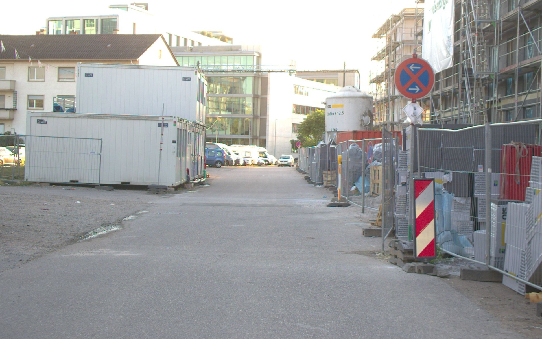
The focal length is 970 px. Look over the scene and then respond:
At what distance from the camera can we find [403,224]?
17.9 meters

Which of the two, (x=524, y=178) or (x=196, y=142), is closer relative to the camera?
(x=524, y=178)

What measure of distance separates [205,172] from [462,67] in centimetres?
1434

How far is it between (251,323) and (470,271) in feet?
14.0

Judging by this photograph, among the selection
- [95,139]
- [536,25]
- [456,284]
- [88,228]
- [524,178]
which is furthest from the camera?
[95,139]

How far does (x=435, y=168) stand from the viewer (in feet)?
53.4

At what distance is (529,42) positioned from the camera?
37559mm

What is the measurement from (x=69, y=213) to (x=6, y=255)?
28.1ft

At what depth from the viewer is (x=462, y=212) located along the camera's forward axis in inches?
640

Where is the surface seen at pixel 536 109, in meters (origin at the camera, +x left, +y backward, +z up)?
(-10.18, -36.81, 2.14)

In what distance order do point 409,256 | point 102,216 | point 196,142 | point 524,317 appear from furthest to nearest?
point 196,142 → point 102,216 → point 409,256 → point 524,317

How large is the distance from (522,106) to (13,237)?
25.8 m

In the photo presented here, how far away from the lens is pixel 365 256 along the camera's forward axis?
15.1m

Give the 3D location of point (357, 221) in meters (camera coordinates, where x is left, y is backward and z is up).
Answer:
(-2.09, -22.79, -1.30)

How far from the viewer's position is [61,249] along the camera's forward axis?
15.8m

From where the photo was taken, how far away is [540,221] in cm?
1060

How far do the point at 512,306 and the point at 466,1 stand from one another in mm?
37184

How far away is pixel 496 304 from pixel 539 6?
79.8 feet

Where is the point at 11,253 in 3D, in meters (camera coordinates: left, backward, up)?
(3.89, -14.62, -1.32)

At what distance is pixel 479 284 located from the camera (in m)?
12.1

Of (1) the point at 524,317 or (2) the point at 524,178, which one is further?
(2) the point at 524,178

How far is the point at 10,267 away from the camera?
13.1 metres

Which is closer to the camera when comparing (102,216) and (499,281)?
(499,281)
